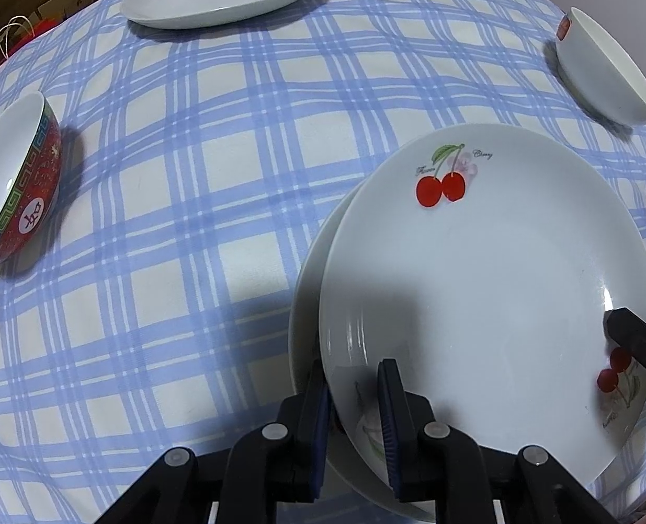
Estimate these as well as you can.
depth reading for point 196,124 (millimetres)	158
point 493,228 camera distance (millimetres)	145
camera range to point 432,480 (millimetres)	59
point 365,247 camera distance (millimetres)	125
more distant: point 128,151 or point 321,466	point 128,151
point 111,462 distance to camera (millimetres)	119
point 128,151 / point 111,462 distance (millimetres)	171
